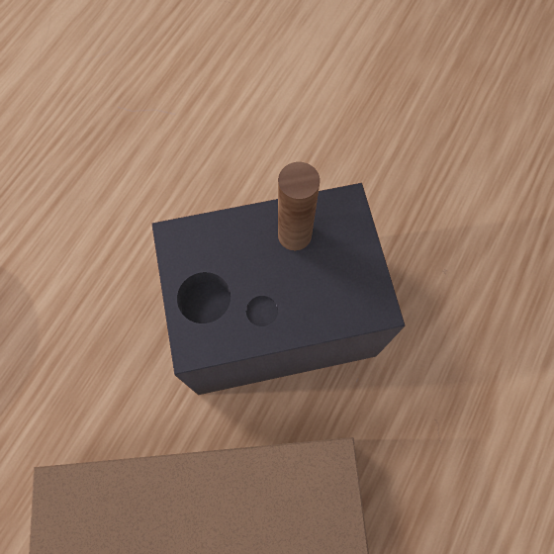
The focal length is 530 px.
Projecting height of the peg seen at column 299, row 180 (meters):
0.05
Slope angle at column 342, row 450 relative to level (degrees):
0
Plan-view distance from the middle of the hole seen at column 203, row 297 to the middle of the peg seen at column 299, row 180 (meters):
0.05
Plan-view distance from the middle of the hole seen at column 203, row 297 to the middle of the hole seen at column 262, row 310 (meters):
0.03
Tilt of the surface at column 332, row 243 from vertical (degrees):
90
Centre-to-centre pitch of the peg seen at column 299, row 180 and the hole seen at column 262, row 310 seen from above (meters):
0.04
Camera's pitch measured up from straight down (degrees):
19
